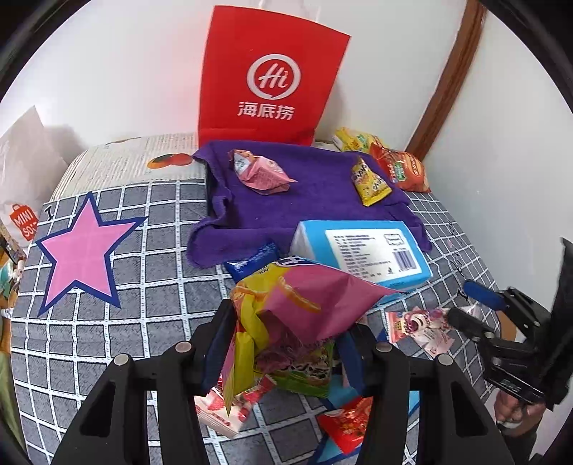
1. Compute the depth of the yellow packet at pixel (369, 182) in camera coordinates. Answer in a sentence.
The yellow packet at pixel (369, 182) appears at a camera distance of 349 millimetres.
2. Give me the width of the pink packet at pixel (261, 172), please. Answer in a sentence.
In reality, the pink packet at pixel (261, 172) is 47 millimetres wide.
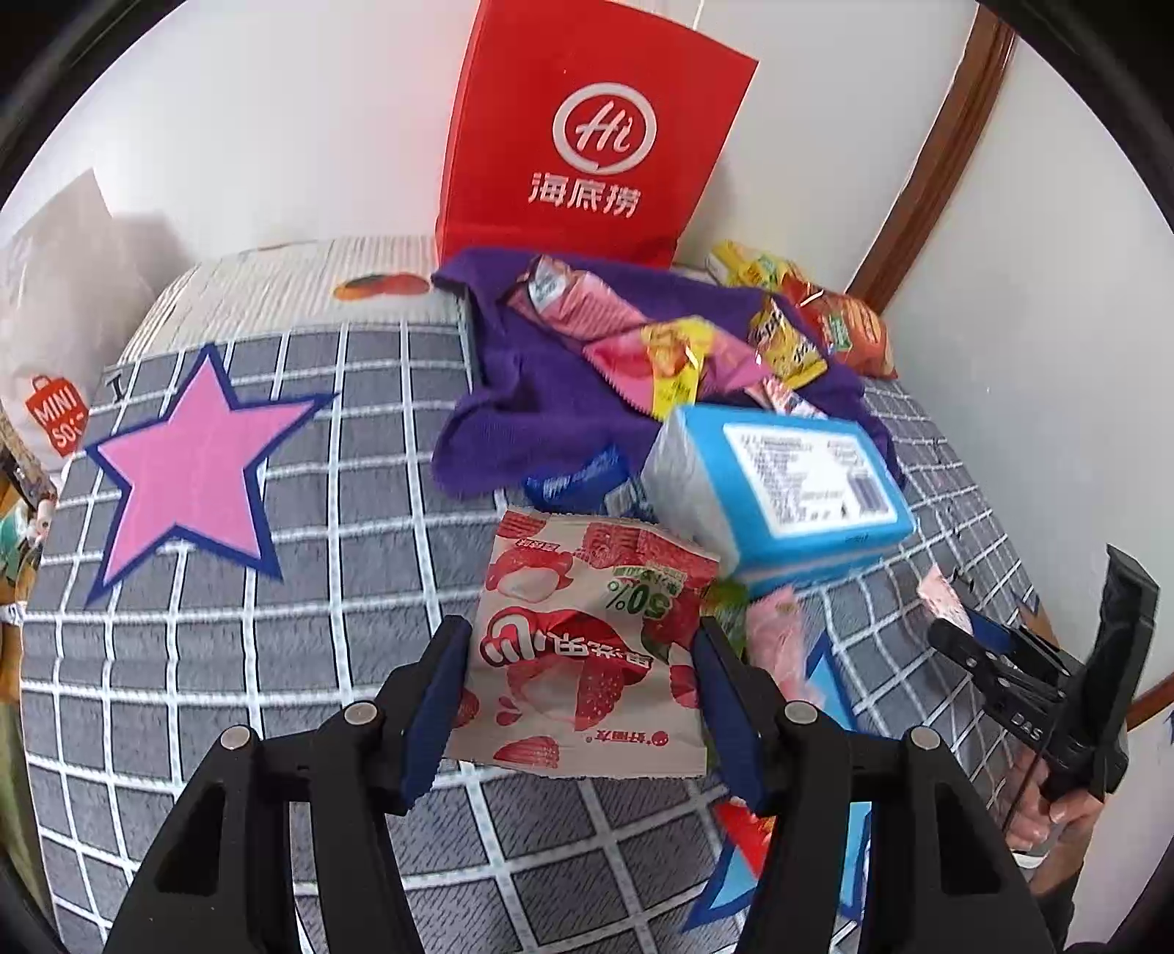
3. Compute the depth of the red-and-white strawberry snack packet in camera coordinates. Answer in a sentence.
The red-and-white strawberry snack packet appears at a camera distance of 103 millimetres.
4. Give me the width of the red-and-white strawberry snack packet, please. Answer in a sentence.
In reality, the red-and-white strawberry snack packet is 55 millimetres wide.
